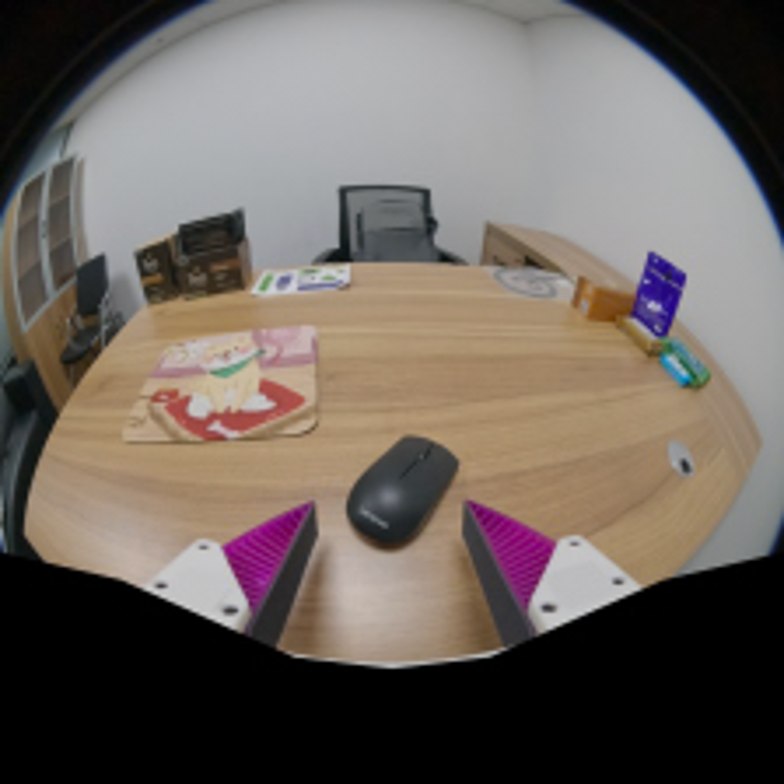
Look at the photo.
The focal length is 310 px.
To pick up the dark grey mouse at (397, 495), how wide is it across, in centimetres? 5.3 centimetres.
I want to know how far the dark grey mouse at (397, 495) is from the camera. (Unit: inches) 8.3 inches.
